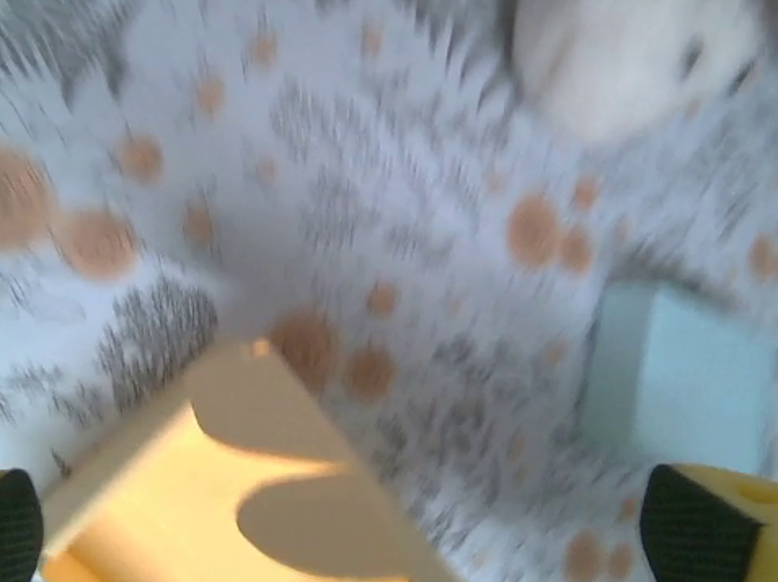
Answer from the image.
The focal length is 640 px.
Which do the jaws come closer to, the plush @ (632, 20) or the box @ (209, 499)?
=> the box
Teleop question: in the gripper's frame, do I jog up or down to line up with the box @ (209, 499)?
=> down
